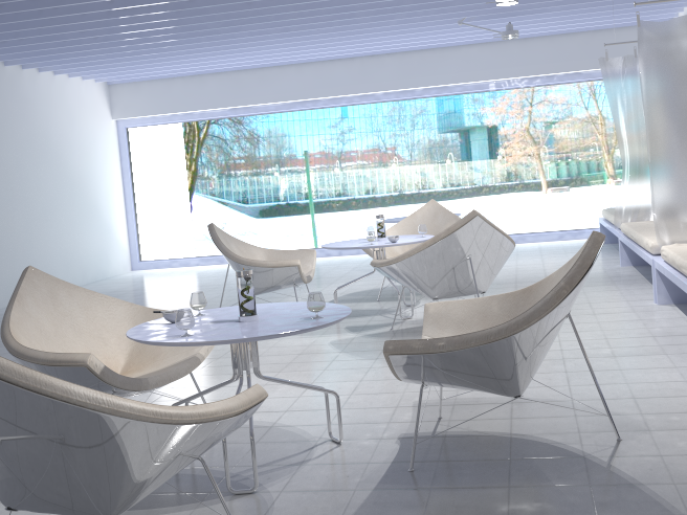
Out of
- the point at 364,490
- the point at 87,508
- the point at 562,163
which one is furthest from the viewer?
the point at 562,163

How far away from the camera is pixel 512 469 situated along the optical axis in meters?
3.13

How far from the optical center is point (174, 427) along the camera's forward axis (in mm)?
2264

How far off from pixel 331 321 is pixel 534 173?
33.2 feet

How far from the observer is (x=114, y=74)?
11.2m

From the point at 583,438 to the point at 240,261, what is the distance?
356 cm

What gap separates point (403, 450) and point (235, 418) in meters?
1.16

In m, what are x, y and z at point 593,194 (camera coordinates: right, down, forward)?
(3.43, -0.87, 12.74)

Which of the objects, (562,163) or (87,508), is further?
(562,163)

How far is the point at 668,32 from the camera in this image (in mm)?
5962

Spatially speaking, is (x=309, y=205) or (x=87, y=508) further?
(x=309, y=205)

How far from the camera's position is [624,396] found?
3.94 metres

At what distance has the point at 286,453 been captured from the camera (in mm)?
3537

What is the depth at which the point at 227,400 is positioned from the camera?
2.44m

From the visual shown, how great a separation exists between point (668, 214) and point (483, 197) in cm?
695

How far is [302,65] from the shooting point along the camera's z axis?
1151 centimetres

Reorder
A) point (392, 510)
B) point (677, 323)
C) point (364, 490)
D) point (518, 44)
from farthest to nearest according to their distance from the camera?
point (518, 44) > point (677, 323) > point (364, 490) > point (392, 510)

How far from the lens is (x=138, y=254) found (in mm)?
12344

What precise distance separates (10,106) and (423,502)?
807 centimetres

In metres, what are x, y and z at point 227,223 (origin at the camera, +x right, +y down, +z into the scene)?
(-1.72, -0.51, 13.76)

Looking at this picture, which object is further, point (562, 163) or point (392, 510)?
point (562, 163)

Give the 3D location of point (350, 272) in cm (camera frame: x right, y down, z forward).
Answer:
(7, 16, 975)

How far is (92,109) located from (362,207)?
13.2 ft
